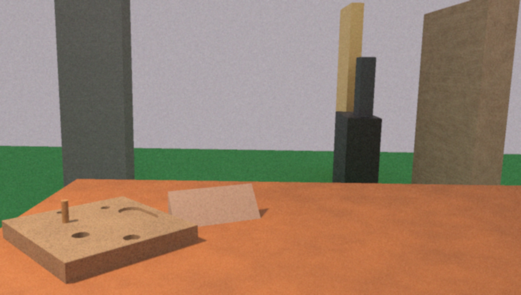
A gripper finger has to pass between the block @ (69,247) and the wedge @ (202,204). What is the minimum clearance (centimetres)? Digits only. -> 0.6
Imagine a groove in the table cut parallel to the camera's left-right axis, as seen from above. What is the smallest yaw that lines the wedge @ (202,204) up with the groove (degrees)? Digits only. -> 26
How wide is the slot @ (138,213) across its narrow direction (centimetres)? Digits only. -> 2.9
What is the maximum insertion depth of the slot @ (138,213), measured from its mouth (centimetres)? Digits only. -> 0.4
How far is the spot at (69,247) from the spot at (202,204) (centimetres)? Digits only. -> 18.6
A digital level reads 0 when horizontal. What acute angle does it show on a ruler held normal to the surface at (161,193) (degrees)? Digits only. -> 90
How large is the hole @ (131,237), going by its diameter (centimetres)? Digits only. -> 1.8
